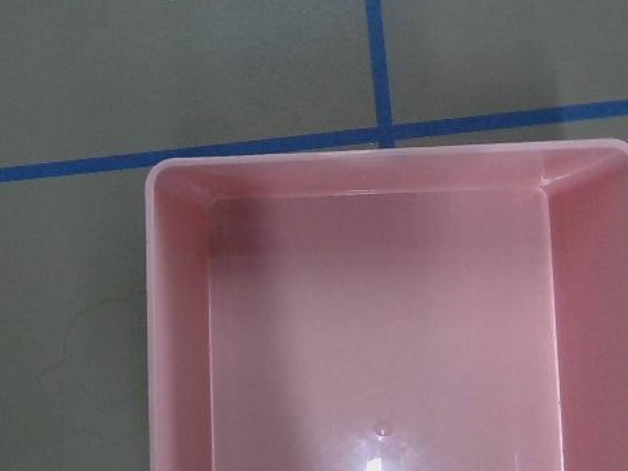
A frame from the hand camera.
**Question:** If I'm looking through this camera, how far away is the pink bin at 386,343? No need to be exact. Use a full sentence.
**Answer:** From the viewpoint of this photo, the pink bin at 386,343 is 41 cm away.

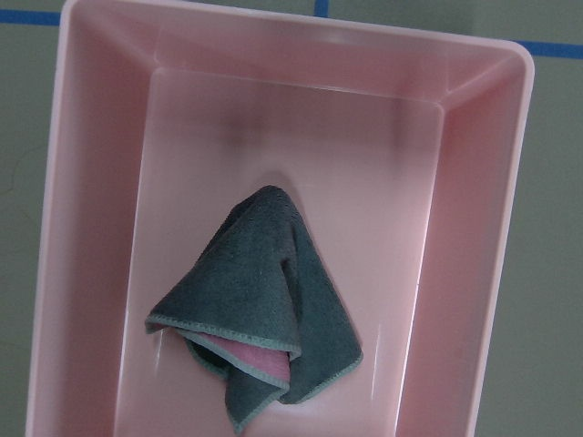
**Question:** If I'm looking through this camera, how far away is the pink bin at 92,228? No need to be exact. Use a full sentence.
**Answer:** From the viewpoint of this photo, the pink bin at 92,228 is 27 cm away.

